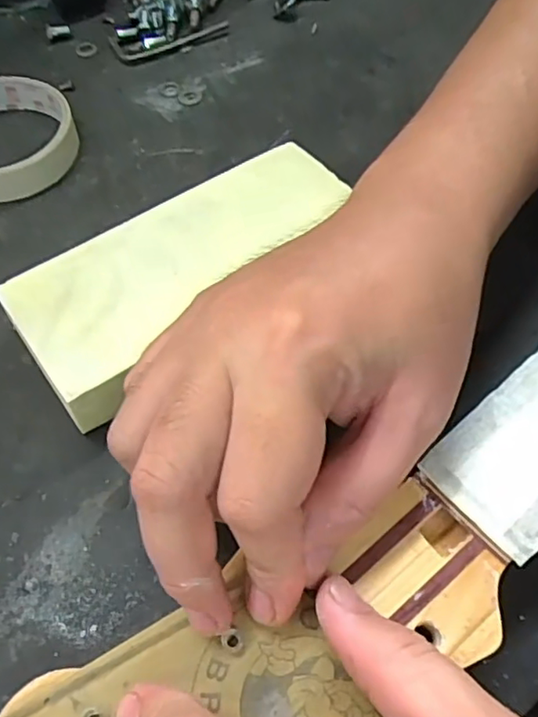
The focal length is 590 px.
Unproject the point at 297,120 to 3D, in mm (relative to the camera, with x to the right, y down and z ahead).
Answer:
(17, -144, 374)

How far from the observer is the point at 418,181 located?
8.90 inches

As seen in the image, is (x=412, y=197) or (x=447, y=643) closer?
(x=447, y=643)

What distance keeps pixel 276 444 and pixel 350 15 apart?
39.3 centimetres

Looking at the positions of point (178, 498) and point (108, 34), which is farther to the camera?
point (108, 34)

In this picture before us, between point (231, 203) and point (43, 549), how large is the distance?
181 millimetres

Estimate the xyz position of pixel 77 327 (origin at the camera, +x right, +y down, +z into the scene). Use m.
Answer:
(-0.081, -0.013, 0.249)

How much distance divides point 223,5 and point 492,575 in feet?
1.37

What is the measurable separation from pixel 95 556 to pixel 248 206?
17.7cm

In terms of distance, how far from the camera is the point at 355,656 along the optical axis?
0.543 feet

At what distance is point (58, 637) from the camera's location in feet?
0.69

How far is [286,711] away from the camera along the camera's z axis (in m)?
0.18

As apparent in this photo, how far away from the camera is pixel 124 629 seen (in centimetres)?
21.2

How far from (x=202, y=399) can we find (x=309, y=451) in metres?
0.03

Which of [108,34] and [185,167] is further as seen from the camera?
[108,34]

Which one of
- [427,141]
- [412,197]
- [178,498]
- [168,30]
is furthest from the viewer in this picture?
[168,30]

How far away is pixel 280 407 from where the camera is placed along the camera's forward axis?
159 mm

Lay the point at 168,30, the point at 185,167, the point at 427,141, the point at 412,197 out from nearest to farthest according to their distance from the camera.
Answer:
the point at 412,197 < the point at 427,141 < the point at 185,167 < the point at 168,30

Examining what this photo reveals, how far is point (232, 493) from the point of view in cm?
16.0

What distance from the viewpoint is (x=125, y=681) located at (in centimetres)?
18.4

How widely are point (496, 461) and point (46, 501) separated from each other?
17.8cm

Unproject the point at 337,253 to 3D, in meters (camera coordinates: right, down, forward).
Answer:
(0.022, -0.033, 0.193)

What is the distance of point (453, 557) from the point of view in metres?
0.20
